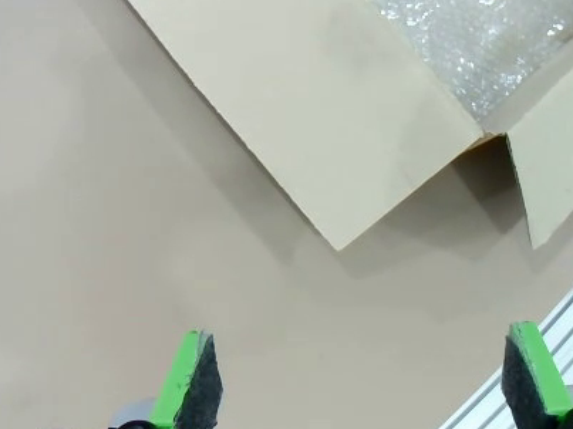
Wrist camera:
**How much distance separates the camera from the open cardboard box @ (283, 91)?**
0.343 metres

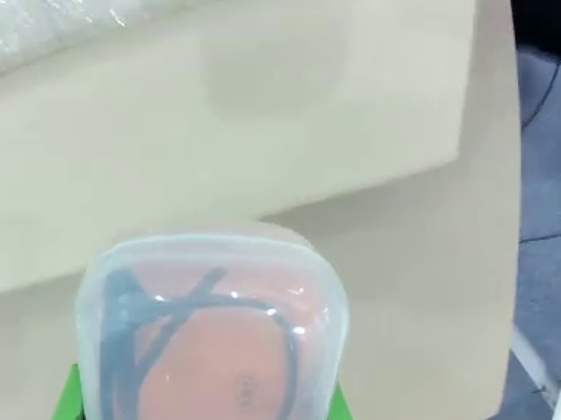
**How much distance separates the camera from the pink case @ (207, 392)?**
0.114 metres

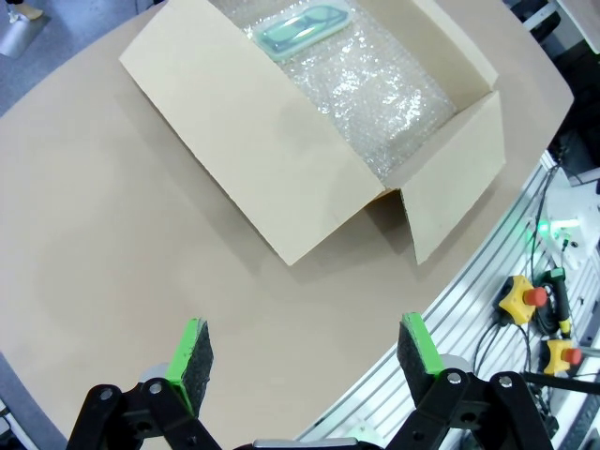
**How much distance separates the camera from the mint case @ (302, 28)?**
0.416 metres

